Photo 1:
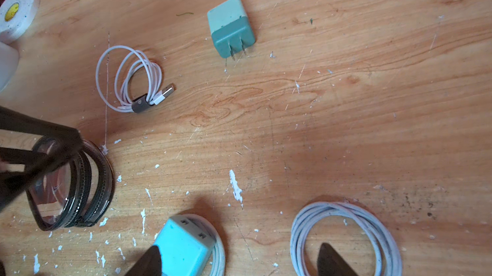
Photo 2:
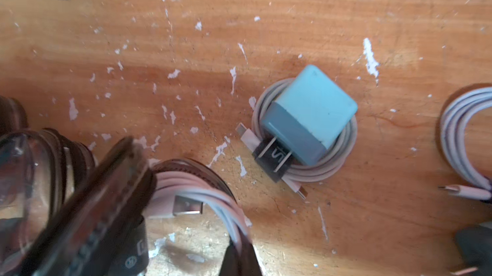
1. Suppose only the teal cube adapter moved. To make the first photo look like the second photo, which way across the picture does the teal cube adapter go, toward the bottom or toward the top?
toward the bottom
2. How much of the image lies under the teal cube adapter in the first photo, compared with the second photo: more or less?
more
